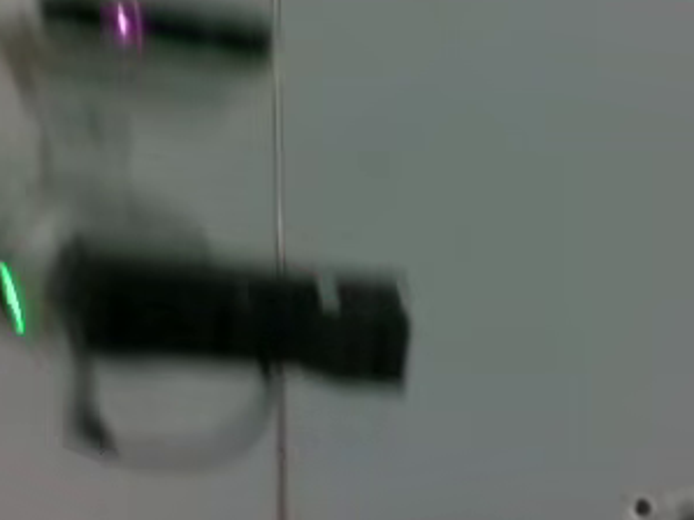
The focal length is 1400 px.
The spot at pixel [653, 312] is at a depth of 80.0 cm.
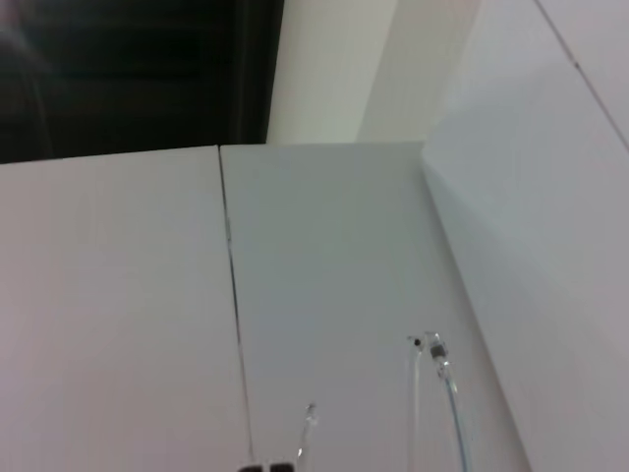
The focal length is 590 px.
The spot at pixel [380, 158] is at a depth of 102.0 cm.
